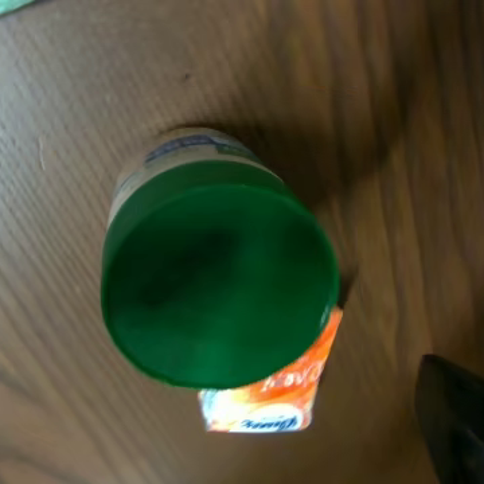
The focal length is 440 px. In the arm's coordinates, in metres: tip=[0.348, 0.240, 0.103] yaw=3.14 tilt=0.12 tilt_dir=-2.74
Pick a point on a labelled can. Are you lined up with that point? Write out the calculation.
Labelled can: pixel (222, 280)
Spot straight below the gripper: (169, 326)
Error right in the picture ≈ 0.015 m
Error up in the picture ≈ 0.014 m
Picture right, in the arm's axes = (cos(yaw), sin(yaw)) = (cos(3.14), sin(3.14)) = (-1.000, 0.002)
Picture up, in the arm's axes = (-sin(yaw), cos(yaw)) = (-0.002, -1.000)
Move = error right × picture right + error up × picture up = 0.015 × (-1.000, 0.002) + 0.014 × (-0.002, -1.000) = (-0.015, -0.014) m
Goal = tip + move = (0.348, 0.240) + (-0.015, -0.014) = (0.333, 0.226) m
Length of the move = √((-0.015)² + (-0.014)²) = 0.021 m
Lined up (within 0.02 m)? 0.021 ≥ 0.02, so no
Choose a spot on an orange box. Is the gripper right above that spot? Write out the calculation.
Orange box: pixel (261, 408)
Spot straight below the gripper: (169, 326)
Error right in the picture ≈ 0.048 m
Error up in the picture ≈ -0.083 m
Picture right, in the arm's axes = (cos(yaw), sin(yaw)) = (cos(3.14), sin(3.14)) = (-1.000, 0.002)
Picture up, in the arm's axes = (-sin(yaw), cos(yaw)) = (-0.002, -1.000)
Move = error right × picture right + error up × picture up = 0.048 × (-1.000, 0.002) + (-0.083) × (-0.002, -1.000) = (-0.048, 0.083) m
Goal = tip + move = (0.348, 0.240) + (-0.048, 0.083) = (0.300, 0.323) m
Length of the move = √((-0.048)² + 0.083²) = 0.096 m
Lined up (within 0.02 m)? 0.096 ≥ 0.02, so no
